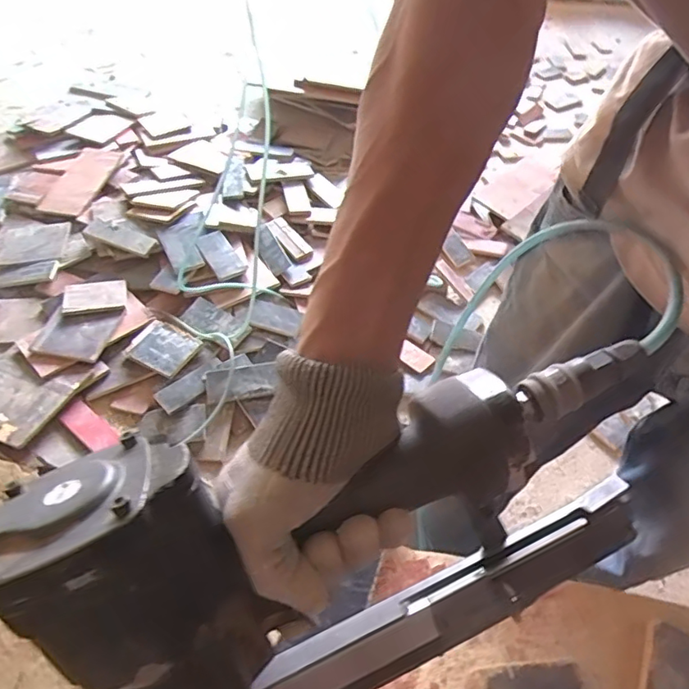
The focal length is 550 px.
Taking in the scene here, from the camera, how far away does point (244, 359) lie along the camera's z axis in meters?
1.34

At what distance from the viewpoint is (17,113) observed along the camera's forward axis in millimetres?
1771

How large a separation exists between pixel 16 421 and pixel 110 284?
1.358ft

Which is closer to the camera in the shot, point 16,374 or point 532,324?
point 532,324

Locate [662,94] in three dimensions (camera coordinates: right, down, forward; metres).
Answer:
(0.201, -0.158, 0.350)

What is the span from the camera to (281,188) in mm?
1707

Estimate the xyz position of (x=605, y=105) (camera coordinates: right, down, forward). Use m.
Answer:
(0.197, -0.180, 0.415)

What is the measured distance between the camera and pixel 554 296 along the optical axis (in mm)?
478

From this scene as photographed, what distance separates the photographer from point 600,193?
1.324 feet

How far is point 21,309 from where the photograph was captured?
1378 millimetres

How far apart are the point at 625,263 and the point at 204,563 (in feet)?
1.16

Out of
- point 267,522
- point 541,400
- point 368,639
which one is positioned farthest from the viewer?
point 368,639

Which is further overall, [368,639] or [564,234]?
[564,234]

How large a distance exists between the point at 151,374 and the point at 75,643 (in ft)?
3.66

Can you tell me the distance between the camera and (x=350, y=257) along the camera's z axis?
0.27m

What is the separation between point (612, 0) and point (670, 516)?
55.0 centimetres

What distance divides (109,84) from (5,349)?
117.5 cm

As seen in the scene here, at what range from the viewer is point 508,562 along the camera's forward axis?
346mm

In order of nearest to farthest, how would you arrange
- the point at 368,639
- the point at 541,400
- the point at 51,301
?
the point at 541,400
the point at 368,639
the point at 51,301

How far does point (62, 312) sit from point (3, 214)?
445 mm

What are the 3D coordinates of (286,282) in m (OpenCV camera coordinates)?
(-0.159, -0.171, 1.522)

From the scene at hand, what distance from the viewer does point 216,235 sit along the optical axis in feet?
5.04

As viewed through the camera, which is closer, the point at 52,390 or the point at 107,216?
the point at 52,390
